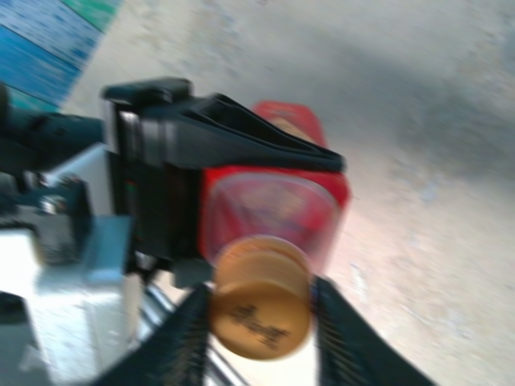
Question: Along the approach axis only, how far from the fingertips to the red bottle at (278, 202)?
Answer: Close to 1.2 inches.

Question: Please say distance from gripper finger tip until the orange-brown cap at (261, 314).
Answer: Estimated at 0.4 inches.

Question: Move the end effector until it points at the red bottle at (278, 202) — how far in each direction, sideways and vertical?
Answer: 0.2 inches right and 0.6 inches up should do it.

